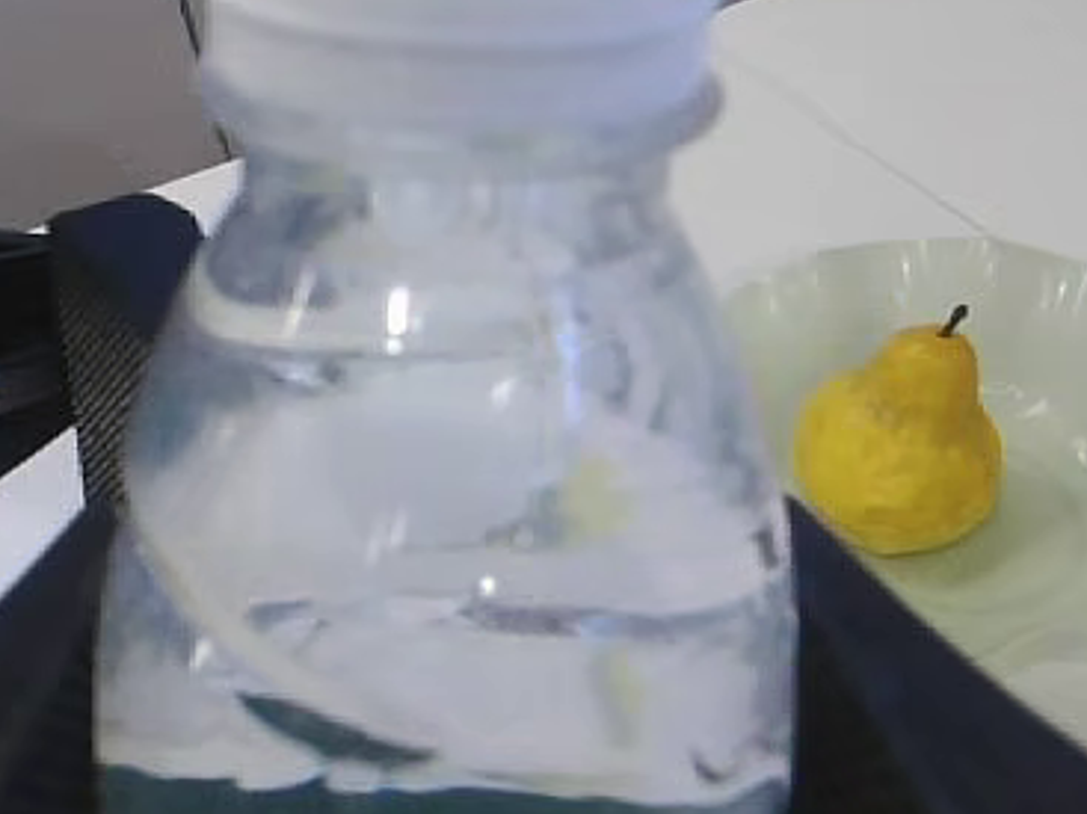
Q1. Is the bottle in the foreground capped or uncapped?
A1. The bottle is capped.

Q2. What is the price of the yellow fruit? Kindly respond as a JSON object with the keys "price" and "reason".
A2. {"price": null, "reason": "The price cannot be determined from the photograph."}

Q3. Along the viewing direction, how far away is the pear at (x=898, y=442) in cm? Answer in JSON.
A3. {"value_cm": 54.7}

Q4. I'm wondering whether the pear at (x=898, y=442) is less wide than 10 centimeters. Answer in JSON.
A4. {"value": true}

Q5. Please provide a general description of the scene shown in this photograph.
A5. A clear plastic bottle with a white cap fills much of the foreground, with dark gripper fingers visible on either side of it. To the right, a yellow pear with a dark stem rests in a pale green dish on a white surface.

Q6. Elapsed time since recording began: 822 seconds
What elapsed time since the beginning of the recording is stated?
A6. 822 seconds

